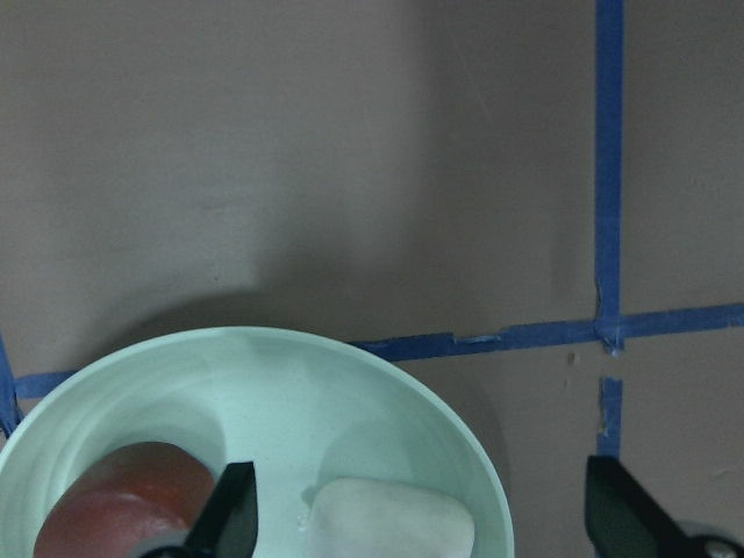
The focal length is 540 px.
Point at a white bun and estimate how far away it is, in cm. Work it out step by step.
Position in the image: (395, 526)
Edges: (309, 517), (472, 517)
Span in the image = 472 - 309 = 163 px
Physical span ~ 6.3 cm
Distance from the camera = focal length * physical span / span in the image = 540 * 6.3 / 163 = 20.9 cm
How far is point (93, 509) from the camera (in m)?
0.181
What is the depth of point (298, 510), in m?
0.223
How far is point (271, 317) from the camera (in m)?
0.207
